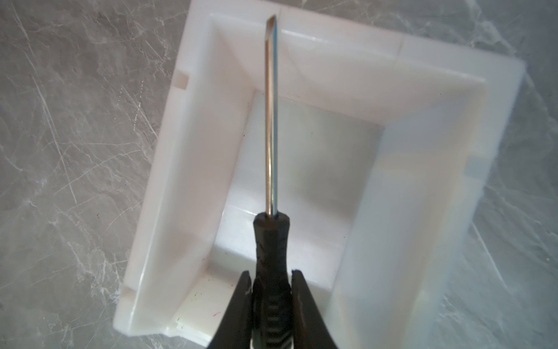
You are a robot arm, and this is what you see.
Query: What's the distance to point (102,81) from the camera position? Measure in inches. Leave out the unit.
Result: 7
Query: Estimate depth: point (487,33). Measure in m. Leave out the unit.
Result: 0.14
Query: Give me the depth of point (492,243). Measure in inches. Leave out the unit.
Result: 5
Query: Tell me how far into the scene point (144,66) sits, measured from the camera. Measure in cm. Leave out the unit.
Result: 17
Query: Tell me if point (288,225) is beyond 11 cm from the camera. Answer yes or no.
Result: No
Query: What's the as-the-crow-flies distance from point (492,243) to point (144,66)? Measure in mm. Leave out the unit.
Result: 303
